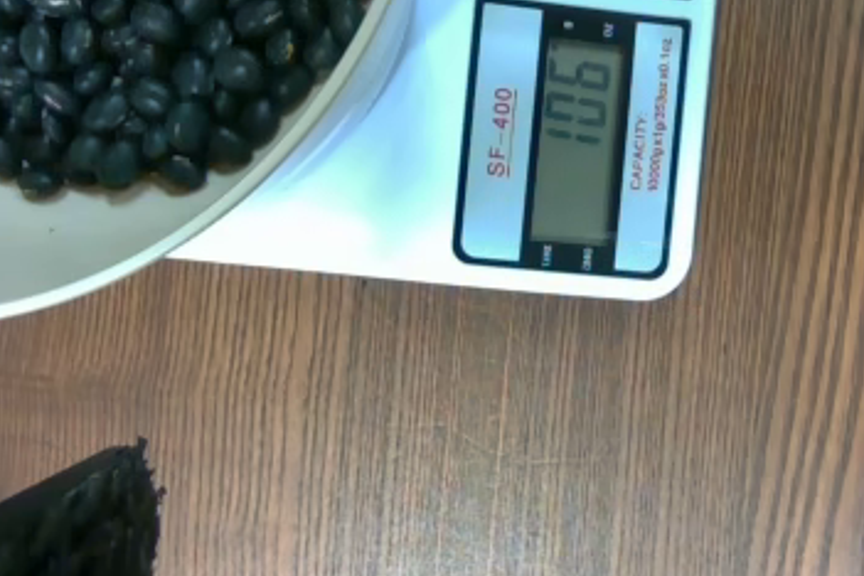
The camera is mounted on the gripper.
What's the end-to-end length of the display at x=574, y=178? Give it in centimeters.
5.1 centimeters
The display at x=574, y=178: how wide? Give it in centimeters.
1.9 centimeters
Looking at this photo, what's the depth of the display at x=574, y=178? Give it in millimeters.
204 millimeters
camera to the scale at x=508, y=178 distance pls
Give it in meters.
0.203 meters
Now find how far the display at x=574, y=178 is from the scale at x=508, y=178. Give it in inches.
0.7 inches
